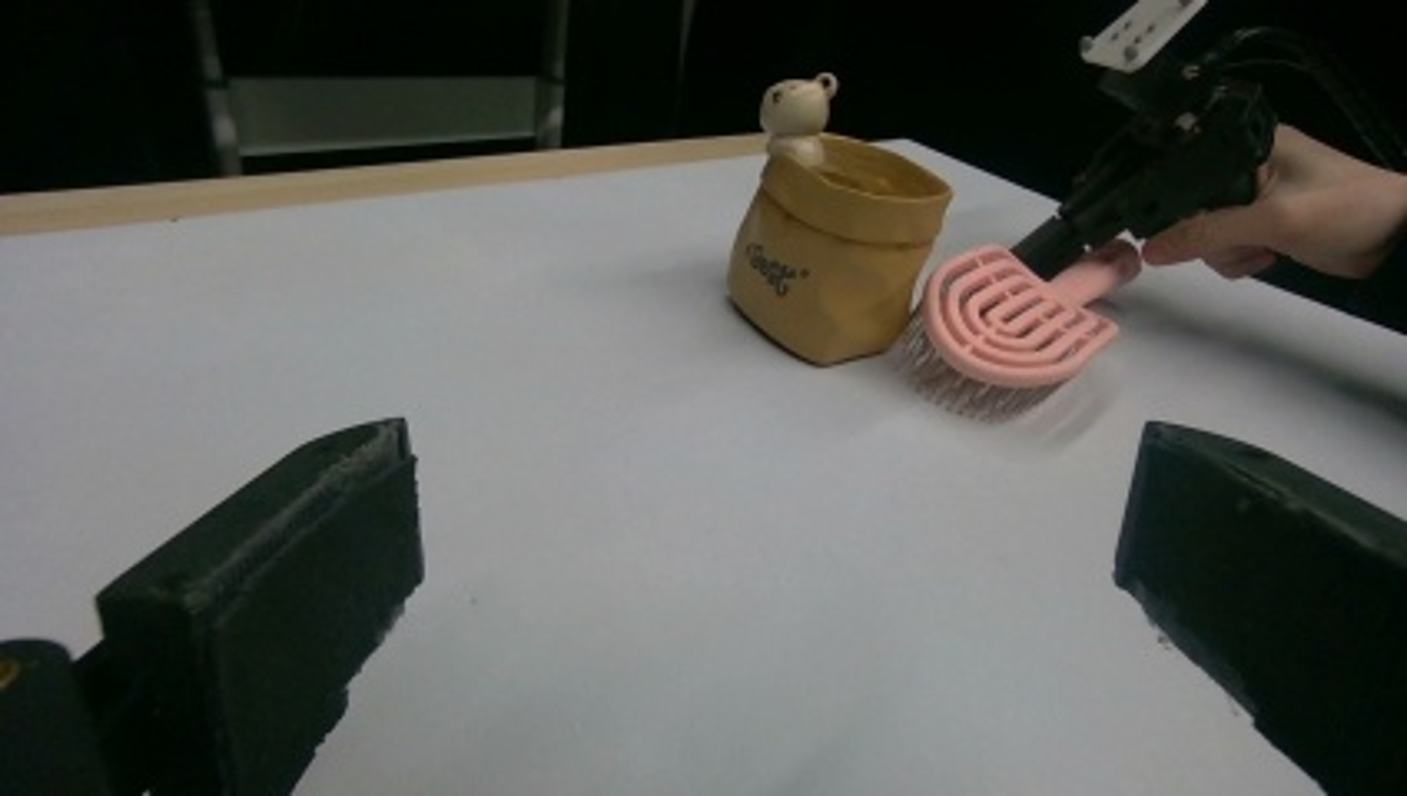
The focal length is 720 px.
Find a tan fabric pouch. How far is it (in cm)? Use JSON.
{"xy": [831, 250], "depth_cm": 28.1}
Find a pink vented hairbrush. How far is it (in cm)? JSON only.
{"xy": [1003, 313], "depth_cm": 31.0}
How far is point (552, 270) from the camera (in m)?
0.337
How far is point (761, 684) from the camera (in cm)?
18.1
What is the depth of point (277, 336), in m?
0.258
